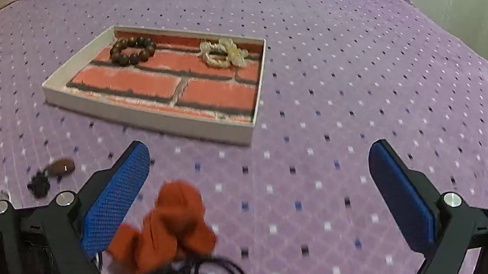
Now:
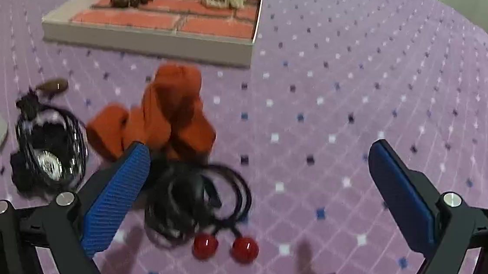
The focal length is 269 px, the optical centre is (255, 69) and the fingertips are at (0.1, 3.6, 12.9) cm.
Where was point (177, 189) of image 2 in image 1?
out of view
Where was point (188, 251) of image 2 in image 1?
out of view
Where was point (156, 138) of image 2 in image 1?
[165, 258]
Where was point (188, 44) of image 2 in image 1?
[189, 124]
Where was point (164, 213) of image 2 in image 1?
out of view
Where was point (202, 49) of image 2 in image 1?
[203, 129]
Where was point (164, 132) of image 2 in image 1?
[171, 250]
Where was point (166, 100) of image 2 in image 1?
[170, 226]
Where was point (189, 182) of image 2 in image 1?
out of view
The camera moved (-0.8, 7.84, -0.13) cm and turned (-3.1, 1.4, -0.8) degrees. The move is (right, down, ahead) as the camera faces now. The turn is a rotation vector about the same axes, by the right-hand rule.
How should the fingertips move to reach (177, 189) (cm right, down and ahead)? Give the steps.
Same point in image 1: out of view, so can't triangulate
Estimated depth ≈ 13.9 cm
Right of the camera ≈ -4.5 cm
Down from the camera ≈ 7.0 cm
From the fingertips = (right, down, depth) − fingertips = (-4.5, 7.0, 13.9) − (0.1, 3.6, 12.9) = (-4.6, 3.4, 1.0) cm
Is that point where the fingertips would close? no
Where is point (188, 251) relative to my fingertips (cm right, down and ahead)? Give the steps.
Same point in image 1: out of view, so can't triangulate
Estimated depth ≈ 13.5 cm
Right of the camera ≈ -4.2 cm
Down from the camera ≈ 11.4 cm
From the fingertips = (right, down, depth) − fingertips = (-4.2, 11.4, 13.5) − (0.1, 3.6, 12.9) = (-4.3, 7.8, 0.6) cm
Is that point where the fingertips would close? no
